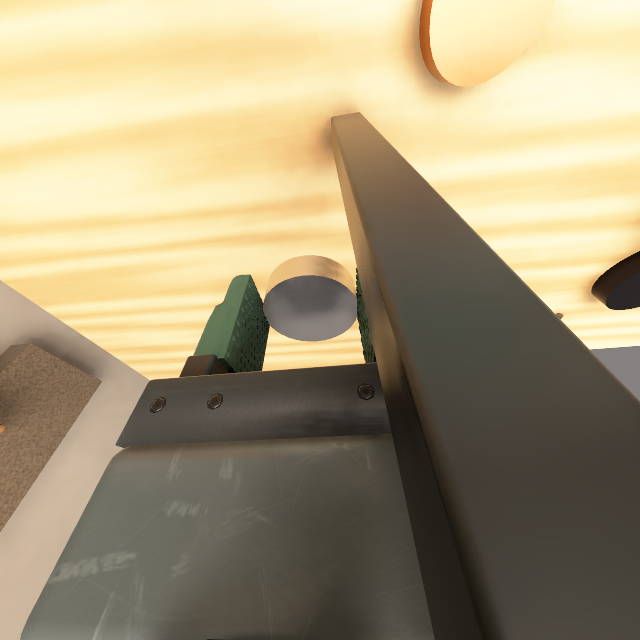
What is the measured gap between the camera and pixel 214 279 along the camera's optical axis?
321mm

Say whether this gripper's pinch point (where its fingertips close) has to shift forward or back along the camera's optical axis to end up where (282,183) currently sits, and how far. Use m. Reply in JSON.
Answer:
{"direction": "forward", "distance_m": 0.100}

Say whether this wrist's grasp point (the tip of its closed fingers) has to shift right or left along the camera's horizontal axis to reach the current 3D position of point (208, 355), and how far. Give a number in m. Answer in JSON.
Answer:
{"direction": "left", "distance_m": 0.035}

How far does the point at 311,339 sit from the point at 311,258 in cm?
5.5

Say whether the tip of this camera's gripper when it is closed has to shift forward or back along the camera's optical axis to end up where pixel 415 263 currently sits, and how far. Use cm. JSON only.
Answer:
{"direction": "back", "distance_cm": 8.3}

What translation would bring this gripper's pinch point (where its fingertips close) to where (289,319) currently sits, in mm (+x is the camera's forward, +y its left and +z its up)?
(7, 12, -14)

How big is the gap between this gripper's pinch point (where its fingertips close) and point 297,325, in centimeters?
2.2

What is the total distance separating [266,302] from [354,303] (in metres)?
0.049

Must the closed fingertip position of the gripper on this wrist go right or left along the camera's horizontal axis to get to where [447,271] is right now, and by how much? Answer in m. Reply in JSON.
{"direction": "right", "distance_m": 0.032}

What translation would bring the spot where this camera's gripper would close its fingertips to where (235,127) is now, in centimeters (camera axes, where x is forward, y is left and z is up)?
(6.7, 6.7, 15.4)

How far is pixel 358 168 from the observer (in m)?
0.093

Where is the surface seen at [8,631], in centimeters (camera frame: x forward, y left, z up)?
(94.5, 130.7, -130.7)

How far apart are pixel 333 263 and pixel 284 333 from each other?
5.5 centimetres

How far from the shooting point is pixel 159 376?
531mm

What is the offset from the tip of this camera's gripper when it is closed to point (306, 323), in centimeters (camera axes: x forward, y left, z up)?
(1.0, 0.2, -1.7)

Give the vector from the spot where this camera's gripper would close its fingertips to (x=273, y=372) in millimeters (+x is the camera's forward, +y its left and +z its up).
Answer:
(-61, 8, -31)

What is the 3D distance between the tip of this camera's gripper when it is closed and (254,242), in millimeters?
185

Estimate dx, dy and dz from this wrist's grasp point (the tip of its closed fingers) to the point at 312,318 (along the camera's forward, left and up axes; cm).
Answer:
(0.6, -0.2, -1.4)

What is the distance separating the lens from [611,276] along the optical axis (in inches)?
12.37

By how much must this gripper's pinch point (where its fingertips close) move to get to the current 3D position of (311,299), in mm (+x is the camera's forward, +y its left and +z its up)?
(-6, -2, -3)
